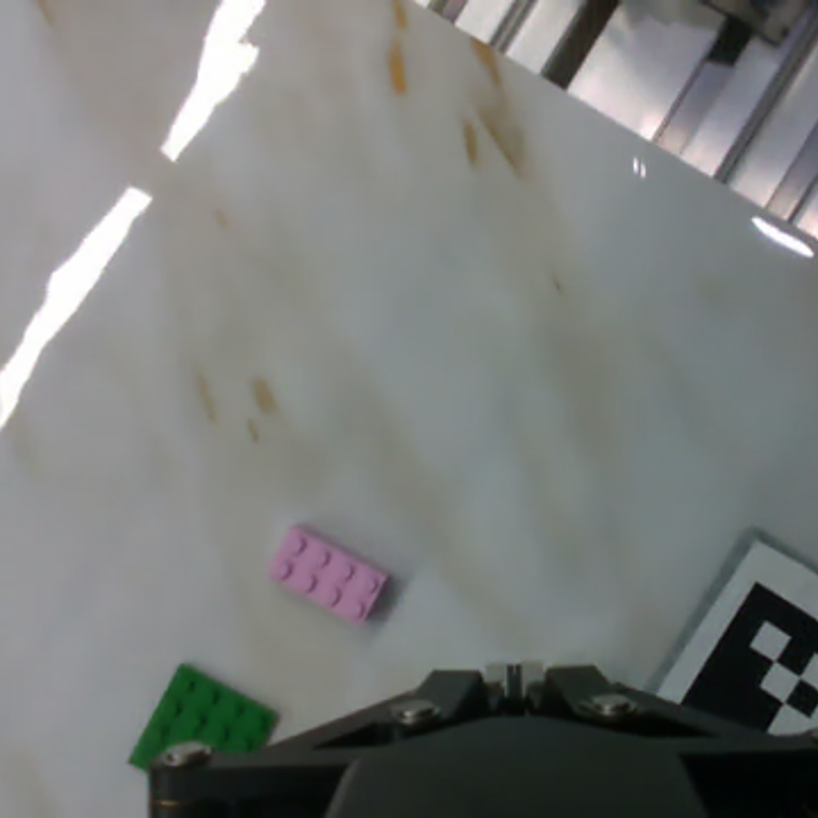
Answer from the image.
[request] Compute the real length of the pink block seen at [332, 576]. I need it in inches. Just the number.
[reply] 1.2
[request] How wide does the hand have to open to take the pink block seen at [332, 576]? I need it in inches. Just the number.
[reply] 0.7
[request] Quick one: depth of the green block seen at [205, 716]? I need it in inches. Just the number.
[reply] 11.8
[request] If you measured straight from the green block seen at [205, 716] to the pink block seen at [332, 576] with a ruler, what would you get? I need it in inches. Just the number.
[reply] 2.2
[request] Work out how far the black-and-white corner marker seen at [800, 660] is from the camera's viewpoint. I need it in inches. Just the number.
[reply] 11.7
